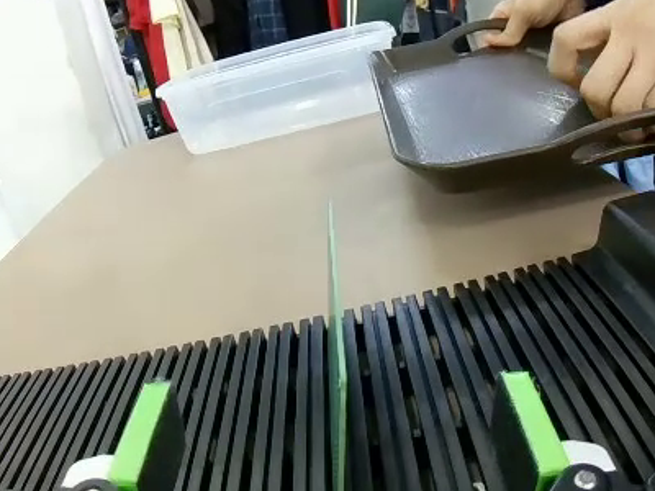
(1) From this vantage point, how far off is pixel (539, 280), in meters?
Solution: 0.275 meters
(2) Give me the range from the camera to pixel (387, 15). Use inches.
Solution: 69.8 inches
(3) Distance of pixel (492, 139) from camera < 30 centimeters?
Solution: No
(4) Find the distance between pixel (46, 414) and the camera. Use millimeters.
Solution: 264 millimeters
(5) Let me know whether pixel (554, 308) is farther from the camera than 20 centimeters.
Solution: Yes
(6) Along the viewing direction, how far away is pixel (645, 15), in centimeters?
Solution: 30.9 centimeters
